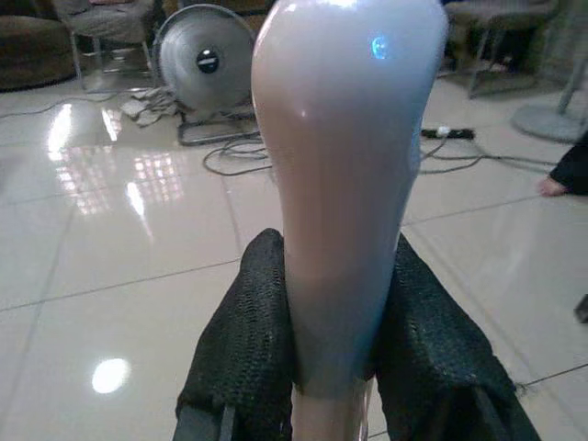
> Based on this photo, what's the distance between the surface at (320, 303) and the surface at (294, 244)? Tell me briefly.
approx 1.1 cm
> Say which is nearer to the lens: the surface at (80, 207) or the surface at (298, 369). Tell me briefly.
The surface at (298, 369), by the look of it.
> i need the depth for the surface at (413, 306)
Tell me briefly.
About 6.5 cm from the camera.
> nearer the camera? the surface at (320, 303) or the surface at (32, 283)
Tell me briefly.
Closer: the surface at (320, 303)
